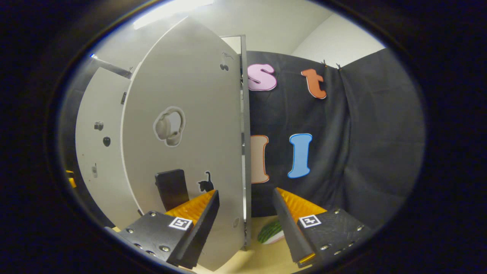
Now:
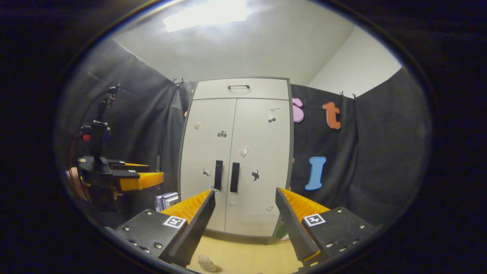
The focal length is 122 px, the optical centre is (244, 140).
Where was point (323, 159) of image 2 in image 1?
[308, 136]
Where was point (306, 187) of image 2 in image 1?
[289, 174]
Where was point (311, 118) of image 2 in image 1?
[286, 85]
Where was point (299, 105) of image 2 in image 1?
[270, 72]
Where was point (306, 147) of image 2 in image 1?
[283, 121]
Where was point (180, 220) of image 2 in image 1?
on the gripper
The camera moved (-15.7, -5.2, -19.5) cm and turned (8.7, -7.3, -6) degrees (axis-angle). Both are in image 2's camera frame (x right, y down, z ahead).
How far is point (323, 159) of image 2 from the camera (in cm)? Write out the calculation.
In image 1: (308, 136)
Lens distortion: too large to triangulate
Estimated depth ≈ 81.1 cm
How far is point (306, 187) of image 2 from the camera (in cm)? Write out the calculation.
In image 1: (289, 174)
Lens distortion: too large to triangulate
Estimated depth ≈ 79.6 cm
